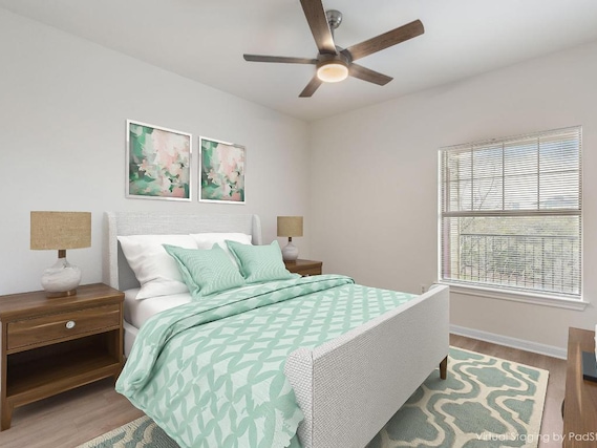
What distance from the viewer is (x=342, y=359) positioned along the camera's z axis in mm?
1214

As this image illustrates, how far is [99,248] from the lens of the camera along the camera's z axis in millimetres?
2843

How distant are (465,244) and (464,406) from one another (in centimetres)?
181

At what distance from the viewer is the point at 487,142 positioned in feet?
10.4

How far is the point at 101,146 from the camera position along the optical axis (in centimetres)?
283

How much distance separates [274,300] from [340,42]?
213cm

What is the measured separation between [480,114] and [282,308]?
2783 mm

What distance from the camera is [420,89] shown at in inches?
141

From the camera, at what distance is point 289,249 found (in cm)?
391

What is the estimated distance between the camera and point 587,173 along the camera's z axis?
2.63 metres

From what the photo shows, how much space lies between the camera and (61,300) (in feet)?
7.09

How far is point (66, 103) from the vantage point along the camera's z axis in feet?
8.67

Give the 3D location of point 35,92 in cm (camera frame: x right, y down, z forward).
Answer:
(-195, -98, 250)

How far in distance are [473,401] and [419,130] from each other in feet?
8.96

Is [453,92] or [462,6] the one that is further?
[453,92]

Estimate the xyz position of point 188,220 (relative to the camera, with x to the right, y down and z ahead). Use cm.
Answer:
(-109, -3, 329)

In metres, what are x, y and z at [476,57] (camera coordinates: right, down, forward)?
(1.60, -1.50, 2.84)

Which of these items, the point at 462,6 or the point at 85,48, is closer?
the point at 462,6

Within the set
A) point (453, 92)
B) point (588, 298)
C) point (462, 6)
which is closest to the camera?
point (462, 6)

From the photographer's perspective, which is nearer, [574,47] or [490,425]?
[490,425]

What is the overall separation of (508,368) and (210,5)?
138 inches

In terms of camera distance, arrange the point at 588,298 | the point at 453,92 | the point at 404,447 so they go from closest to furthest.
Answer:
the point at 404,447 → the point at 588,298 → the point at 453,92

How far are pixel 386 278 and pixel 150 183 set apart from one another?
2811 millimetres
